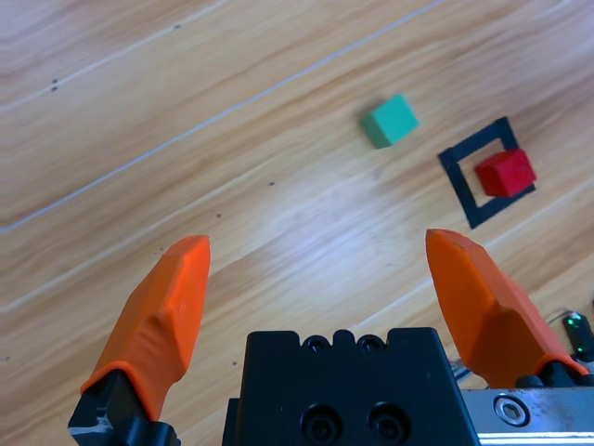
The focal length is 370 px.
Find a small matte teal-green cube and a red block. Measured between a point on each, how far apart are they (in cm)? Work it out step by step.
Small matte teal-green cube: at (393, 120), depth ≈ 37.5 cm
Red block: at (506, 174), depth ≈ 40.3 cm
Difference across the image ≈ 14.3 cm
Depth difference = 40.3 - 37.5 = 2.8 cm
Straight-line distance = √(difference across the image² + depth difference²) = √(14.3² + 2.8²) = 14.6 cm
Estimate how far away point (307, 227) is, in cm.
41.2
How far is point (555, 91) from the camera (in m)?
0.448
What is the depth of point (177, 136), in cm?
37.9
